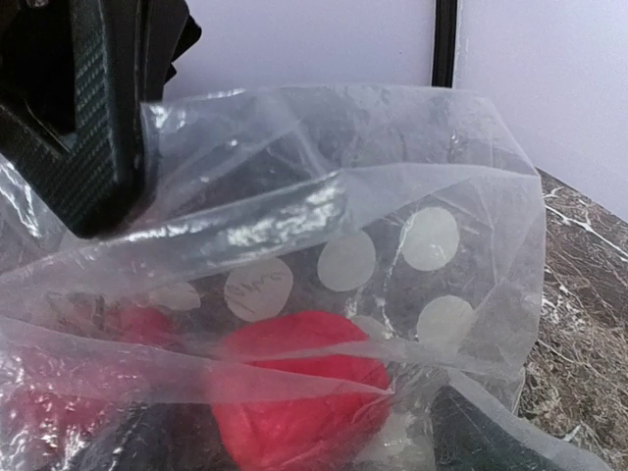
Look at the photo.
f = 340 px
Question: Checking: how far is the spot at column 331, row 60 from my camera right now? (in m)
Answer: 0.498 m

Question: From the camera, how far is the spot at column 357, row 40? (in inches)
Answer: 19.4 in

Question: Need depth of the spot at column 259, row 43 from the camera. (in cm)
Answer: 44.7 cm

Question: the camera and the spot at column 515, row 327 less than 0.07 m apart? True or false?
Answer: False

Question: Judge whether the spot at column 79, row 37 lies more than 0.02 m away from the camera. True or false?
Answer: True

